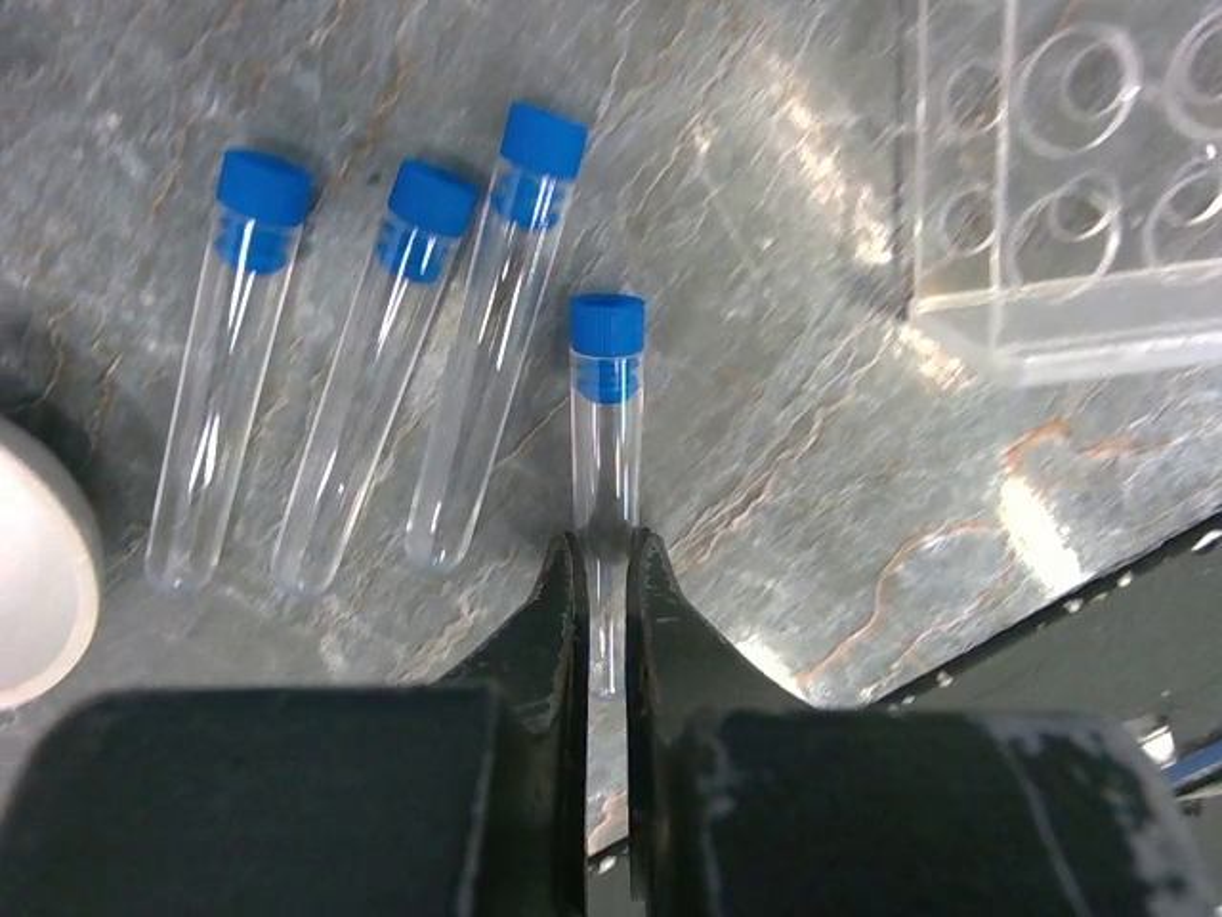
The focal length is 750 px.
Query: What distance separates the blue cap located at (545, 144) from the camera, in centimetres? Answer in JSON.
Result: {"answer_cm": 11.2}
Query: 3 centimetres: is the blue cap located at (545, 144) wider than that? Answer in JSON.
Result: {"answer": false}
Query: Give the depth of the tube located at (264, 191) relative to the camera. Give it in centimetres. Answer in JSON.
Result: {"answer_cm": 11.2}
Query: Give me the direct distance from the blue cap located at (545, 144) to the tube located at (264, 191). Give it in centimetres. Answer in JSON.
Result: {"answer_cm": 4.3}
